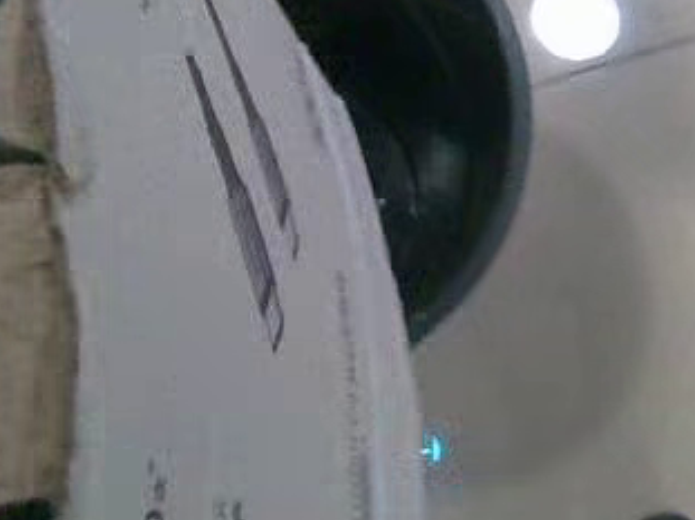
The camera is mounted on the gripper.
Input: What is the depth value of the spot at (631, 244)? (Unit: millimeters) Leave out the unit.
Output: 635
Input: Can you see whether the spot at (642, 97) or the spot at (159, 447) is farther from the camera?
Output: spot at (642, 97)
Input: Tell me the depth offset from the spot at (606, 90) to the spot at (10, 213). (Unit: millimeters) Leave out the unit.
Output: -572
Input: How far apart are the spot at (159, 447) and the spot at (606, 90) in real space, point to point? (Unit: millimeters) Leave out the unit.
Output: 618
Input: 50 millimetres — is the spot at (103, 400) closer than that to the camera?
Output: No
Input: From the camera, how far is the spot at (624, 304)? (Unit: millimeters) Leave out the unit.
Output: 628
